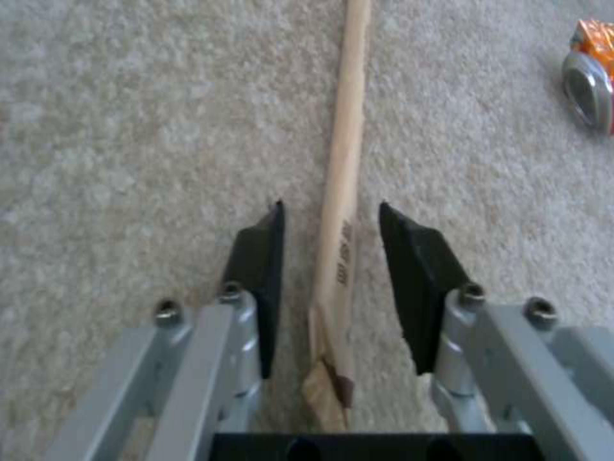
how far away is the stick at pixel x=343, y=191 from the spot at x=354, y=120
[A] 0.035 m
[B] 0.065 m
A

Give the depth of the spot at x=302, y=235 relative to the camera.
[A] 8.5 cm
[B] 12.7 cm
B

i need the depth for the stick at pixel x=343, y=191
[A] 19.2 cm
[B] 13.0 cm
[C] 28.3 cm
B

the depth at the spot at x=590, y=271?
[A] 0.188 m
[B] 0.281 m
A

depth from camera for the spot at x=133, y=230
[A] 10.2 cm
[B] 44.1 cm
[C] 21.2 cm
A

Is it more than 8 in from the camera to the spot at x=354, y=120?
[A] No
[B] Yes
A

